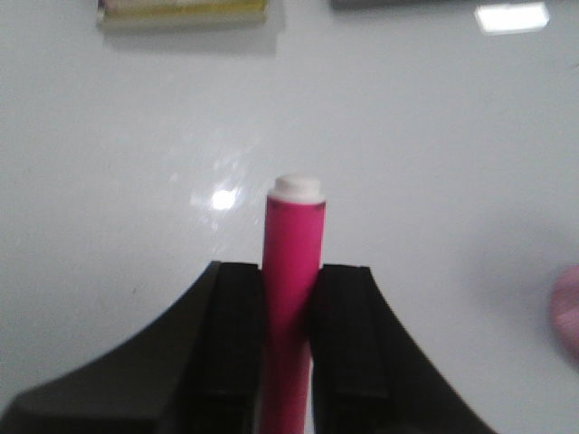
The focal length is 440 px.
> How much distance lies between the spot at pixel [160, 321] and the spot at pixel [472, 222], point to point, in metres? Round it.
0.30 m
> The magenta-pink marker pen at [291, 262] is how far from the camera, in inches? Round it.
4 in
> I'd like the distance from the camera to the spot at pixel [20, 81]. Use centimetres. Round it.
40 cm
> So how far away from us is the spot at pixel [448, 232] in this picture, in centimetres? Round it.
33 cm
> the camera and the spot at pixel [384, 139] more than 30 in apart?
no
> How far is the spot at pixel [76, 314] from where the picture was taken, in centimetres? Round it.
30 cm
